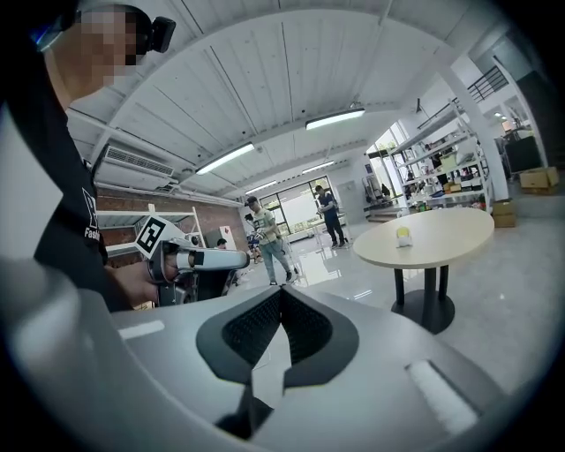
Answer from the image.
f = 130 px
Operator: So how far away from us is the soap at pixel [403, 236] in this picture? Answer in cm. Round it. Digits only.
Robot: 60
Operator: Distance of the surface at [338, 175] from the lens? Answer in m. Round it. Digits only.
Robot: 4.83
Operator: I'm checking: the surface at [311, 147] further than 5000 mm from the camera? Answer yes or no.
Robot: no
